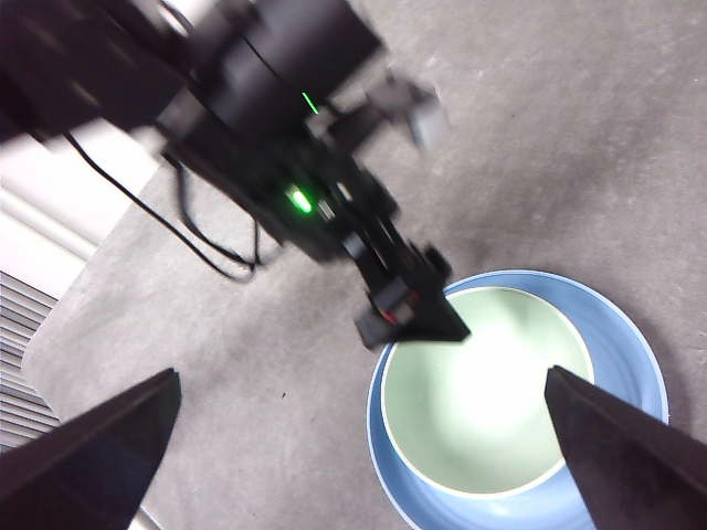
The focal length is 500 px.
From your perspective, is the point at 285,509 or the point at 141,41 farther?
the point at 285,509

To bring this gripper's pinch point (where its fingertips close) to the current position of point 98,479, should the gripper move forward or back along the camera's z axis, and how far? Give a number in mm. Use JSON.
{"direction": "back", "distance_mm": 32}

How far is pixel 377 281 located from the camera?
274 mm

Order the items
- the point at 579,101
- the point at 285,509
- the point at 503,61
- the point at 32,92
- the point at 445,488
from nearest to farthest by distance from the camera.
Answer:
the point at 32,92
the point at 445,488
the point at 285,509
the point at 579,101
the point at 503,61

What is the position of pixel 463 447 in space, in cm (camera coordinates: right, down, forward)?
(6.9, 12.5, 34.0)

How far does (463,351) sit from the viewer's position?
377 millimetres

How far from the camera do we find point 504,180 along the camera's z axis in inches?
18.23

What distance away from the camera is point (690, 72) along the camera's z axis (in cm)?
42.6

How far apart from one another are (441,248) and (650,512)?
37.8cm

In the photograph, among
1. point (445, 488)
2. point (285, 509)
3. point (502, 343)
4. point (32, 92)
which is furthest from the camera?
point (285, 509)

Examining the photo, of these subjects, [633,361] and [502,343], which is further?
[502,343]

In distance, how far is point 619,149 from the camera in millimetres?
421

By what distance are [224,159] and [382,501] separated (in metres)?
0.272

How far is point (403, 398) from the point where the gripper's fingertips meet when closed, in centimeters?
23.6

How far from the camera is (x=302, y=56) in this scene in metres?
0.205

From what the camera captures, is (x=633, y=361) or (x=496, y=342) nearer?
(x=633, y=361)

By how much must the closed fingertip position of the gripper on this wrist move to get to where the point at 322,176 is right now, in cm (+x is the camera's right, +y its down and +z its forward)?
(-2.1, -7.3, 12.3)

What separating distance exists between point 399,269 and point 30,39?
0.187 meters

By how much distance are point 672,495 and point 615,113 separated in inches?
17.22

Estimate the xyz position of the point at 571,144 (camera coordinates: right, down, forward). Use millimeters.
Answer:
(187, -107, 448)

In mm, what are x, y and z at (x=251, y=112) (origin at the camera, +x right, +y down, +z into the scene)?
(-48, -66, 216)

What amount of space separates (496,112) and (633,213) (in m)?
0.189

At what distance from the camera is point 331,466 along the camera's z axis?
0.397m

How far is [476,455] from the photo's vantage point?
33.3 cm

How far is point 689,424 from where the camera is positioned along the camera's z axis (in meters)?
0.301

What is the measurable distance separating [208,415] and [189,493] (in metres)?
0.069

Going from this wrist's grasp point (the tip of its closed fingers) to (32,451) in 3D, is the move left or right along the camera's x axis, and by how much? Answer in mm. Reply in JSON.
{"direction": "left", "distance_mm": 56}
